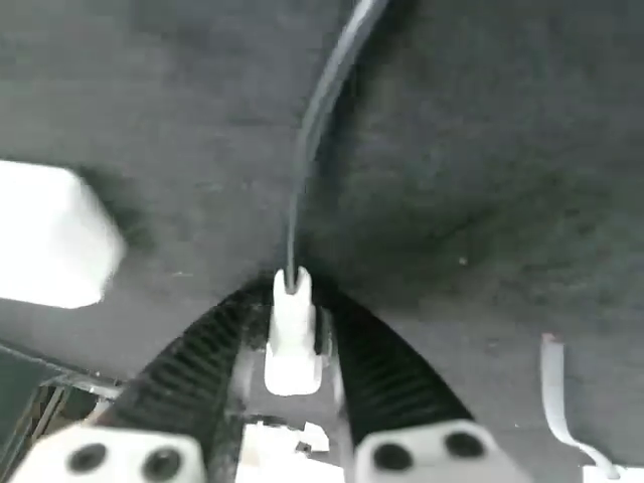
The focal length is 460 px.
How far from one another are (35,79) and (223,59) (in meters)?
0.039

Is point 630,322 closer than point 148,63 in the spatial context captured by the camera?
No

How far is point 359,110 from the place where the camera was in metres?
0.073

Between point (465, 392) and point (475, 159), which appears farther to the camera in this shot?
point (465, 392)

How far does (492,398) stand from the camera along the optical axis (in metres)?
0.163

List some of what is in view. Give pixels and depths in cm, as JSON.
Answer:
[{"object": "white plug", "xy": [293, 347], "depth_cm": 12.1}, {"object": "white outlet socket", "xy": [50, 236], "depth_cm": 9.3}]

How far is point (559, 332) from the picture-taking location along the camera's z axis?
0.116 m

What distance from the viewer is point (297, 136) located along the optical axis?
8.1cm

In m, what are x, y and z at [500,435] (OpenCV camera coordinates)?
(0.078, 0.084, 0.193)

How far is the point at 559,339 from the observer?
120mm

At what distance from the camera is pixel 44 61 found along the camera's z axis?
3.13 inches

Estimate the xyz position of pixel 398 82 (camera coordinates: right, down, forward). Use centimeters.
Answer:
(1.2, -2.3, 6.8)

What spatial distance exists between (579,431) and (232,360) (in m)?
0.144

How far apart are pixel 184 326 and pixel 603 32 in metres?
0.151

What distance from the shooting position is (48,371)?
24.5 centimetres

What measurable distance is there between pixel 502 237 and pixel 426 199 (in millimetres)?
19

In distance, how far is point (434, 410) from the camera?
0.281 ft
